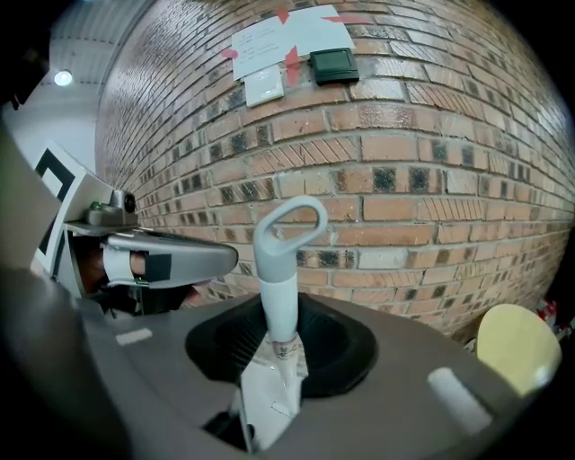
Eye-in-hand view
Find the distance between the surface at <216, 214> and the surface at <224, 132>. 23.2 cm.
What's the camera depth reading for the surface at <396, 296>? 29.5 cm.
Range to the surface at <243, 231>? 37.6 cm.
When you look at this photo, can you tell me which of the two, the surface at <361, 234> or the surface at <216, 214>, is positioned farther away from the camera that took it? The surface at <216, 214>.
